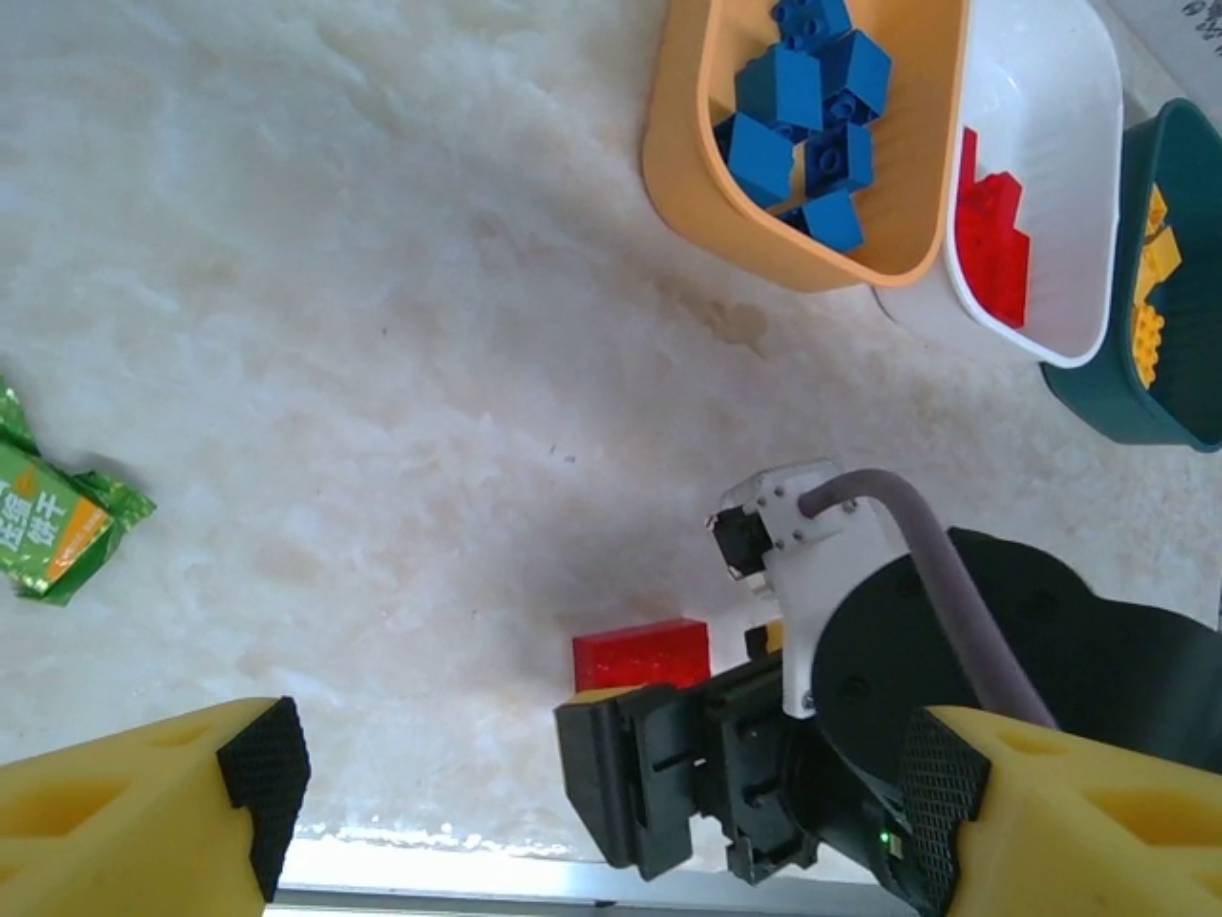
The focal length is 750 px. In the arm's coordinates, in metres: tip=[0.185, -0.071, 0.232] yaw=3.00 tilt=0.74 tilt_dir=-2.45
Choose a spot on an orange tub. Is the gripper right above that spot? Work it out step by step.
Orange tub: at (711, 37)
Going straight down, the gripper lands at: (295, 588)
Offset right in the picture ≈ 0.149 m
Offset up in the picture ≈ 0.232 m
Picture right, in the arm's axes = (cos(yaw), sin(yaw)) = (cos(3.00), sin(3.00)) = (-0.990, 0.141)
Picture up, in the arm's axes = (-sin(yaw), cos(yaw)) = (-0.141, -0.990)
Move = offset right · picture right + offset up · picture up = 0.149 · (-0.990, 0.141) + 0.232 · (-0.141, -0.990) = (-0.180, -0.209) m
Target = tip + move = (0.185, -0.071) + (-0.180, -0.209) = (0.005, -0.280) m
Length of the move = √((-0.180)² + (-0.209)²) = 0.276 m
Lined up (within 0.02 m)? 0.276 ≥ 0.02, so no
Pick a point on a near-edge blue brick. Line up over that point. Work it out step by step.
Near-edge blue brick: at (854, 62)
Going straight down, the gripper lands at: (295, 588)
Offset right in the picture ≈ 0.272 m
Offset up in the picture ≈ 0.277 m
Picture right, in the arm's axes = (cos(yaw), sin(yaw)) = (cos(3.00), sin(3.00)) = (-0.990, 0.141)
Picture up, in the arm's axes = (-sin(yaw), cos(yaw)) = (-0.141, -0.990)
Move = offset right · picture right + offset up · picture up = 0.272 · (-0.990, 0.141) + 0.277 · (-0.141, -0.990) = (-0.308, -0.236) m
Target = tip + move = (0.185, -0.071) + (-0.308, -0.236) = (-0.123, -0.307) m
Length of the move = √((-0.308)² + (-0.236)²) = 0.388 m
Lined up already (within 0.02 m)? 0.388 ≥ 0.02, so no
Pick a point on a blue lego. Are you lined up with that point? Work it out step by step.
Blue lego: at (757, 153)
Going straight down, the gripper lands at: (295, 588)
Offset right in the picture ≈ 0.200 m
Offset up in the picture ≈ 0.205 m
Picture right, in the arm's axes = (cos(yaw), sin(yaw)) = (cos(3.00), sin(3.00)) = (-0.990, 0.141)
Picture up, in the arm's axes = (-sin(yaw), cos(yaw)) = (-0.141, -0.990)
Move = offset right · picture right + offset up · picture up = 0.200 · (-0.990, 0.141) + 0.205 · (-0.141, -0.990) = (-0.227, -0.175) m
Target = tip + move = (0.185, -0.071) + (-0.227, -0.175) = (-0.042, -0.246) m
Length of the move = √((-0.227)² + (-0.175)²) = 0.287 m
Lined up (within 0.02 m)? 0.287 ≥ 0.02, so no
